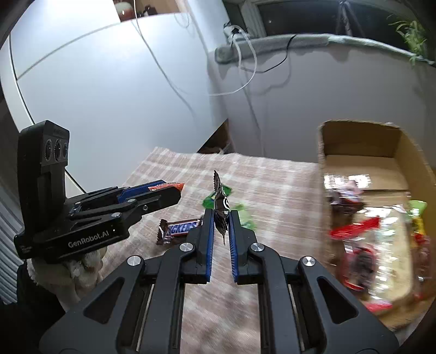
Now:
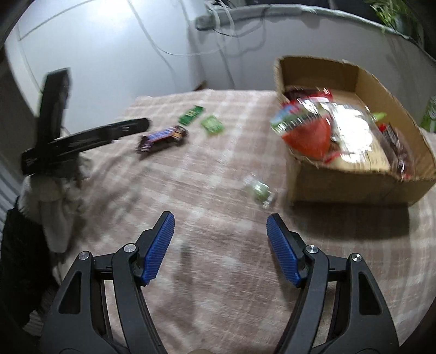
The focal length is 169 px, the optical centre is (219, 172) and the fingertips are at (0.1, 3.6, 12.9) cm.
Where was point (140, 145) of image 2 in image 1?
[160, 233]
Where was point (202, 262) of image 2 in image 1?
out of view
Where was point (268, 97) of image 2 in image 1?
[305, 174]
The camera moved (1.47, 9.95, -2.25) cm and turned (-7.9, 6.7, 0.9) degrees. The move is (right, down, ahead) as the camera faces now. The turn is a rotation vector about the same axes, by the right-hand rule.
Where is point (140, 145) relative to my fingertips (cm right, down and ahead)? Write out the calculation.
Match in image 1: (160, 233)
Lens distortion: too large to triangulate
Estimated depth ≈ 24.4 cm
Right of the camera ≈ -12.4 cm
Down from the camera ≈ -4.2 cm
Offset = (right, down, depth) − fingertips = (-12.4, -4.2, 24.4) − (0.1, 3.6, 12.9) = (-12.5, -7.8, 11.5) cm
Between the fingers? no
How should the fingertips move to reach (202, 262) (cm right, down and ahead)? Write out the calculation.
Match in image 1: out of view, so can't triangulate
Estimated depth ≈ 12.7 cm
Right of the camera ≈ -1.4 cm
Down from the camera ≈ 7.6 cm
Offset = (right, down, depth) − fingertips = (-1.4, 7.6, 12.7) − (0.1, 3.6, 12.9) = (-1.5, 4.0, -0.2) cm
Between the fingers? no
